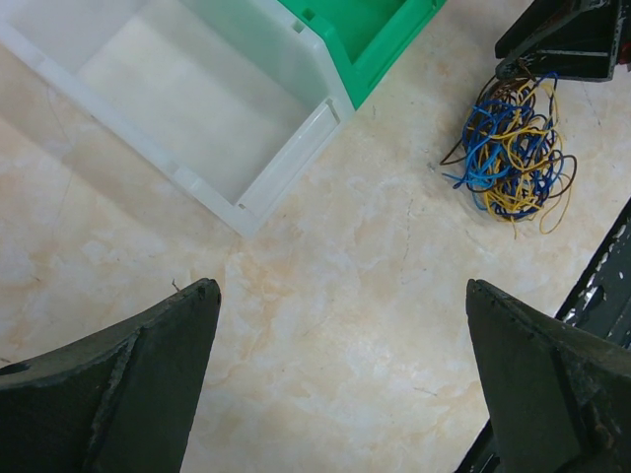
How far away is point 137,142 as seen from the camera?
237 millimetres

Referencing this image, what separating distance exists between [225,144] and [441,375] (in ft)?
0.804

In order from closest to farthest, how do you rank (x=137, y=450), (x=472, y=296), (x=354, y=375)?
(x=137, y=450) → (x=472, y=296) → (x=354, y=375)

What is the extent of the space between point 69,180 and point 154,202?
58 millimetres

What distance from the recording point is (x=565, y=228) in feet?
1.171

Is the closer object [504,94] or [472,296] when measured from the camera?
[472,296]

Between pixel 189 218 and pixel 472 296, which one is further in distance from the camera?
pixel 189 218

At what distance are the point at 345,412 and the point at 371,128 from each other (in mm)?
221

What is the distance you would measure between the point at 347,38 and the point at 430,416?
12.07 inches

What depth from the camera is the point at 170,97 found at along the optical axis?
31.5 centimetres

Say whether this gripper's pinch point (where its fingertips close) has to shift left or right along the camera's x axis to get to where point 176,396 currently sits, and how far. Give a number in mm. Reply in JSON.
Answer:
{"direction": "left", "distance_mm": 46}

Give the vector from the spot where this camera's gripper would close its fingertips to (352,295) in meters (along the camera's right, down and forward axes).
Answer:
(0.020, 0.026, 0.178)

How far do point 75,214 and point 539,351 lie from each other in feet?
1.004

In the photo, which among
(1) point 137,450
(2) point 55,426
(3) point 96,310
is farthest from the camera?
(3) point 96,310

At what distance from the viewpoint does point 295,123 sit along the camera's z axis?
32.5 centimetres

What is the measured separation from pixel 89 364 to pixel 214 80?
0.280 meters

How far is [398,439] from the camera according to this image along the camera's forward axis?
325 mm

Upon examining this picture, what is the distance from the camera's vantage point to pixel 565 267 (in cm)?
35.5

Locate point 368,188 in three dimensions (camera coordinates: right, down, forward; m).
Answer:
(0.042, -0.038, 0.334)

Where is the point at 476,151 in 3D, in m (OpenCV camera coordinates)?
(0.123, -0.065, 0.318)

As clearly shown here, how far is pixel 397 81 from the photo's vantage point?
34.3 centimetres

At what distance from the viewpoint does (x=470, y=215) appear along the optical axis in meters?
0.345

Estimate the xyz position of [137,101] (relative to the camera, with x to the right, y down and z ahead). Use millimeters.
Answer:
(-127, -97, 312)

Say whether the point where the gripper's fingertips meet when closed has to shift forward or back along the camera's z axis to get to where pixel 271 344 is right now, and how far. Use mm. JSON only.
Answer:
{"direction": "forward", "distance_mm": 168}

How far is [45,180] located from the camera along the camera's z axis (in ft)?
0.993

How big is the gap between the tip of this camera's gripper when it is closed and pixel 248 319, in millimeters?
181

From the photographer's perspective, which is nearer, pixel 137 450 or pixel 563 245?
pixel 137 450
